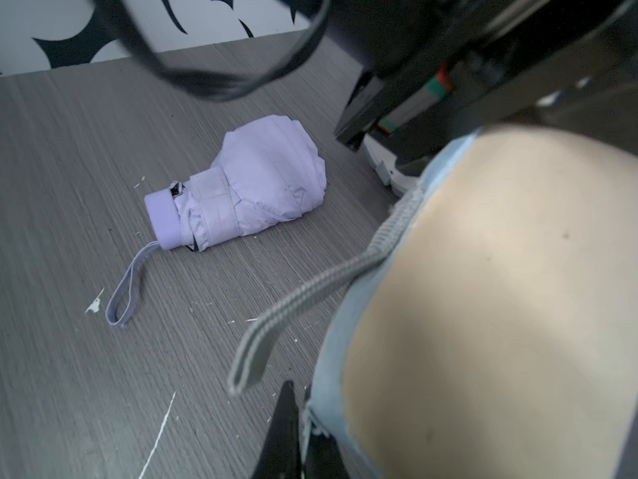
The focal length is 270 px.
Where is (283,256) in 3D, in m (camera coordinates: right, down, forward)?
(-0.036, 0.016, 0.269)

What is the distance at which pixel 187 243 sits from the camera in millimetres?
238

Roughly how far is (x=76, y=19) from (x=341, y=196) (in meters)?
0.422

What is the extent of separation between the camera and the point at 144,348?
0.204 metres

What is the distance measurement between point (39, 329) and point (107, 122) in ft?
0.734

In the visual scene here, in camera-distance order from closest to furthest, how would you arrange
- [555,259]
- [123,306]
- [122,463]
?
[555,259] < [122,463] < [123,306]

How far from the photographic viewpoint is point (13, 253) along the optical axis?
0.215 m

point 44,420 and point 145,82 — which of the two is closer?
point 44,420

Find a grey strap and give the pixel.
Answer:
(313, 286)

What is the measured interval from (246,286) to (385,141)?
0.609ft

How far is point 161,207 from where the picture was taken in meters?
0.230

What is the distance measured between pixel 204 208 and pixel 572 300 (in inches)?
9.26

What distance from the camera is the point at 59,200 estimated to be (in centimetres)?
24.6

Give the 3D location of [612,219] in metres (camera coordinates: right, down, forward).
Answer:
(0.085, -0.005, 0.082)

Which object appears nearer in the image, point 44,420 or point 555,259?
point 555,259

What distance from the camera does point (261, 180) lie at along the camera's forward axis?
251mm

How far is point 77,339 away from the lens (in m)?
0.197

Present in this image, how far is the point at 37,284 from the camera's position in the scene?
0.684ft
